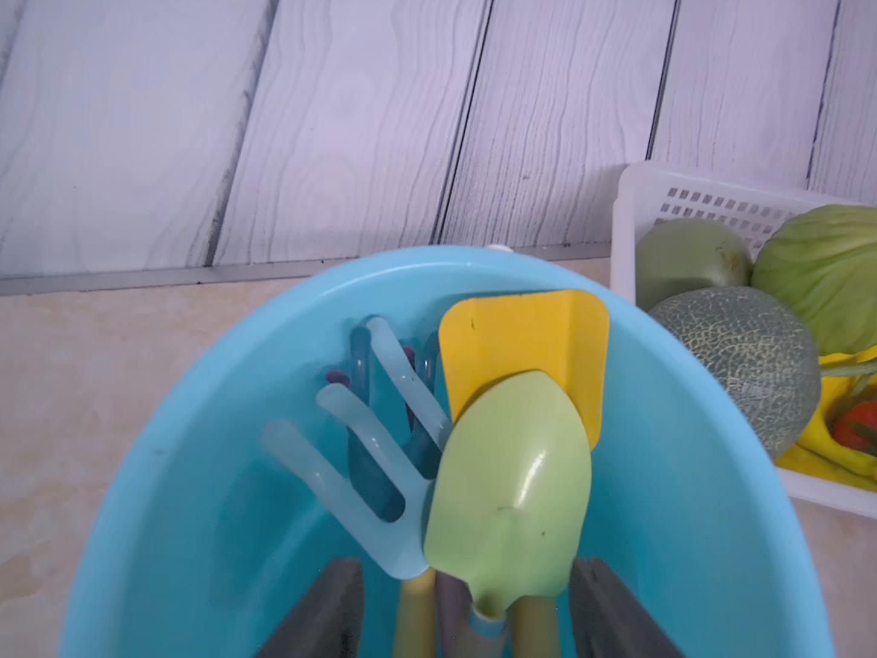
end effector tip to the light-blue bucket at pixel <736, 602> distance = 10.4 centimeters
